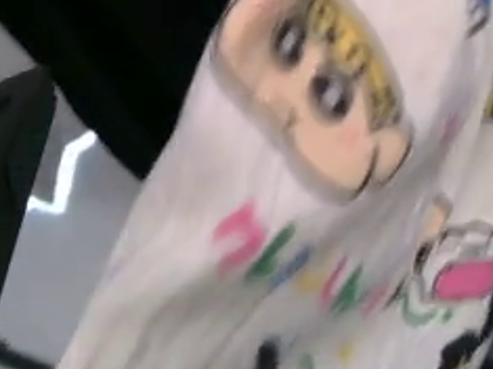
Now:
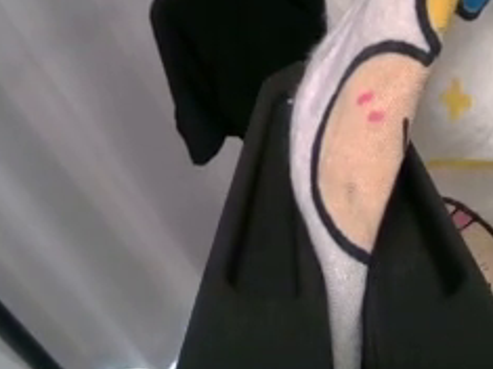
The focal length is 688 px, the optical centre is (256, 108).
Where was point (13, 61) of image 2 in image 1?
out of view
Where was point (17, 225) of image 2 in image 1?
out of view
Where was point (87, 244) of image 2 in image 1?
out of view
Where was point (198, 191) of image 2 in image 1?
out of view
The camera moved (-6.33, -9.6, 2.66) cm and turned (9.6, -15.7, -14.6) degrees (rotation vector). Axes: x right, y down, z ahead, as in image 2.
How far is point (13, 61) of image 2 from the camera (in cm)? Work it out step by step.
In image 1: out of view, so can't triangulate
Estimated depth ≈ 113.1 cm
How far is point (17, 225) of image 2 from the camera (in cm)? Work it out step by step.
In image 1: out of view, so can't triangulate
Estimated depth ≈ 126.5 cm
